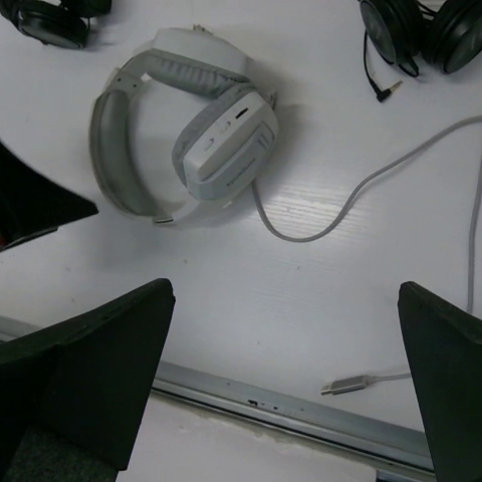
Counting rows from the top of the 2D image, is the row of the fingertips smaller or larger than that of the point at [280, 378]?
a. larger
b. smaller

b

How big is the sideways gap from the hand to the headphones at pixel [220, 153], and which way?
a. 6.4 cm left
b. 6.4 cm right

a

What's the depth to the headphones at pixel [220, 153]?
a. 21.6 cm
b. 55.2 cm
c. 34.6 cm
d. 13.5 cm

c

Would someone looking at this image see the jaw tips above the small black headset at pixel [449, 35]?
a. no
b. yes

a

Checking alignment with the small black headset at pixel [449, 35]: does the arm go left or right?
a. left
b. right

b

